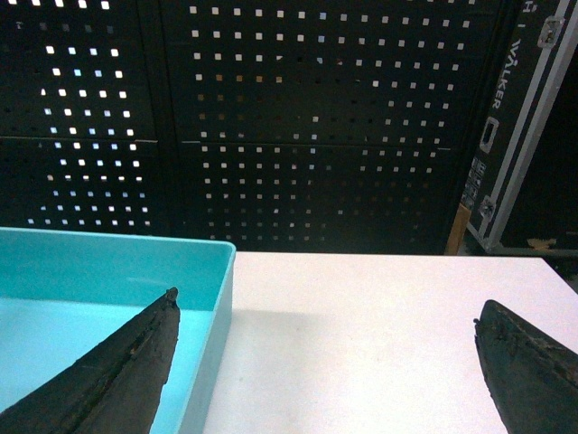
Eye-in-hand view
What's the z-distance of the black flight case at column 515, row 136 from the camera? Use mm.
1451 millimeters or so.
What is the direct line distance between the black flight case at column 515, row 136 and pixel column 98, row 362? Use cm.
Best guess: 170.5 centimeters.
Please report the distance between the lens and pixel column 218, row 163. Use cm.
Its depth is about 75.8 centimeters.
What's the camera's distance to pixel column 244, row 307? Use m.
Estimated at 0.450 meters.
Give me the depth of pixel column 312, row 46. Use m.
I'd estimate 0.647 meters.
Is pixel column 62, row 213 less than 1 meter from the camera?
yes
